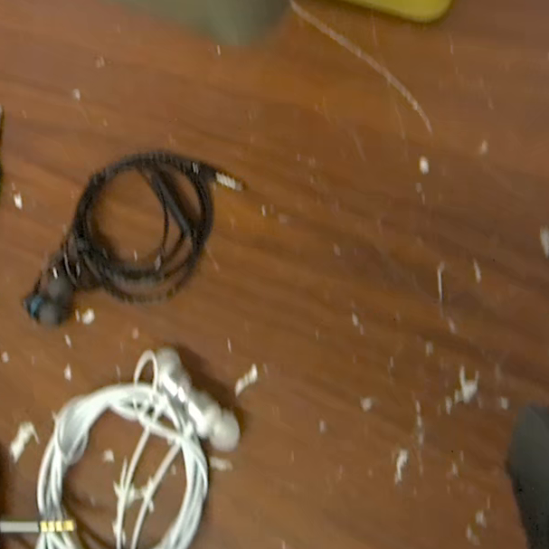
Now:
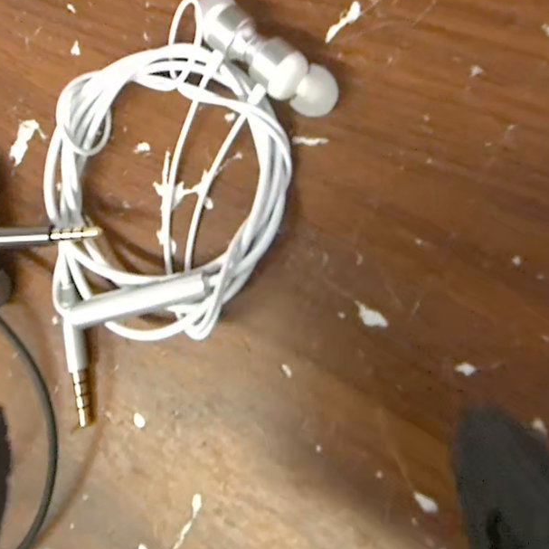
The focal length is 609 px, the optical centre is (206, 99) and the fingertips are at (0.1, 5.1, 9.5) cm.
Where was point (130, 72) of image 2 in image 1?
[107, 402]
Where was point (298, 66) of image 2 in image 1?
[215, 413]
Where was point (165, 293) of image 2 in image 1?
out of view
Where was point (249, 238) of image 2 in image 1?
[176, 537]
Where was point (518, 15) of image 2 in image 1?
[347, 392]
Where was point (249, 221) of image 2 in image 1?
[177, 524]
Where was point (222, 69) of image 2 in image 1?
[168, 407]
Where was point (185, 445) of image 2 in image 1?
out of view
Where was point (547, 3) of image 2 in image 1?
[363, 386]
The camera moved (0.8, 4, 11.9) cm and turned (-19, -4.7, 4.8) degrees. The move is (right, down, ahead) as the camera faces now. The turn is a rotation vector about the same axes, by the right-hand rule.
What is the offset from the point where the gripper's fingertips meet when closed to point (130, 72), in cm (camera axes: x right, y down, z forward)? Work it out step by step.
In image 1: (107, 402)
Lens distortion: small, but non-square pixels can throw off triangulation
Depth ≈ 17.9 cm
Right of the camera = (x − centre x) × depth / focal length = (130 − 206) × 17.9 / 609 = -2.2 cm
Down from the camera = (y − centre y) × depth / focal length = (72 − 99) × 17.9 / 609 = -0.8 cm
Offset = (right, down, depth) − fingertips = (-2.2, -0.8, 17.9) − (0.1, 5.1, 9.5) = (-2.3, -5.9, 8.4) cm
Between the fingers? no
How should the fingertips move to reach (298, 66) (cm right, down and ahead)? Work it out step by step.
In image 1: (215, 413)
Lens distortion: small, but non-square pixels can throw off triangulation
Depth ≈ 15.7 cm
Right of the camera = (x − centre x) × depth / focal length = (298 − 206) × 15.7 / 609 = 2.4 cm
Down from the camera = (y − centre y) × depth / focal length = (66 − 99) × 15.7 / 609 = -0.9 cm
Offset = (right, down, depth) − fingertips = (2.4, -0.9, 15.7) − (0.1, 5.1, 9.5) = (2.3, -6.0, 6.2) cm
Between the fingers? no
